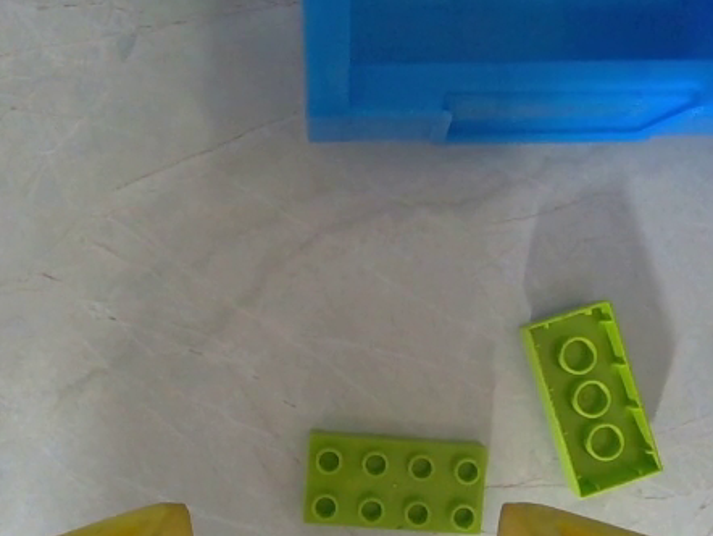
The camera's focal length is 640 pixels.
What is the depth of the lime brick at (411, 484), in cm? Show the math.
Actual span ≈ 6.1 cm
Endpoints: (308, 477), (483, 490)
Apparent span = sqrt((483 - 308)^2 + (490 - 477)^2) = 175 px
Depth = focal length * actual span / apparent span = 640 * 6.1 / 175 = 22.3 cm
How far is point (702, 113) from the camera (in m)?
0.187
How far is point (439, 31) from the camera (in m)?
0.231
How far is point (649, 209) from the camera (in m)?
0.235
